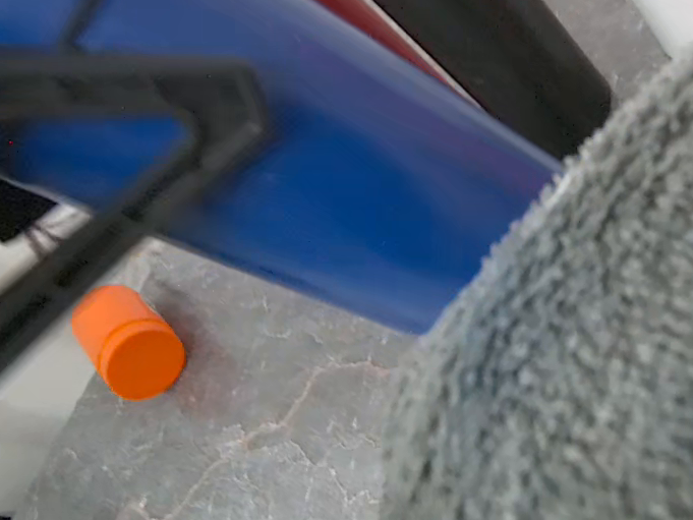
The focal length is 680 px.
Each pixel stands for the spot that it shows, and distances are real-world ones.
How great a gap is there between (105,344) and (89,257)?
1.585ft

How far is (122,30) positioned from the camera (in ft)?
0.473

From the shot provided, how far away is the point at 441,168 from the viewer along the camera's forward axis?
6.55 inches

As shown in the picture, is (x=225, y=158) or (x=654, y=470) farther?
(x=225, y=158)

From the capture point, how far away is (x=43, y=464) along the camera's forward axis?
2.403ft

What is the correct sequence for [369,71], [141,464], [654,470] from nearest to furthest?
[654,470] < [369,71] < [141,464]

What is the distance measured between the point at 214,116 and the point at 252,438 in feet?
1.294

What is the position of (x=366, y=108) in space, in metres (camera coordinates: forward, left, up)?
(0.160, -0.005, 0.032)

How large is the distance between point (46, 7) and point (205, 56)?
26 millimetres

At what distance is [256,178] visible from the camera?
0.513ft

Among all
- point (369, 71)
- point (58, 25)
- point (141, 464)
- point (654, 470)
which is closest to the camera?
point (654, 470)

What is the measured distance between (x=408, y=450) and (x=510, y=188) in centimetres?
12.3

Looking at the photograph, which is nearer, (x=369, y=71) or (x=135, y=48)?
(x=135, y=48)

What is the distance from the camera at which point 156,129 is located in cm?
14.9

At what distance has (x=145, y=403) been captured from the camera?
648mm

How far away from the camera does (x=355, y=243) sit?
0.546 ft

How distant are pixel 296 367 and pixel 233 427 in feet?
0.203

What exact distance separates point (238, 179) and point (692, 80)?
0.368 feet

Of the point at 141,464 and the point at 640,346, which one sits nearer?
the point at 640,346

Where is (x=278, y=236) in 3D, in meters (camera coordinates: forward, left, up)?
(0.165, 0.013, 0.005)

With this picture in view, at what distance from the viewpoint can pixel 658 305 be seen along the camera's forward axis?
0.167 feet

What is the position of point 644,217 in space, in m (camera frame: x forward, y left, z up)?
(0.053, -0.024, 0.003)

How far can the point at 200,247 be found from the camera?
16.9cm
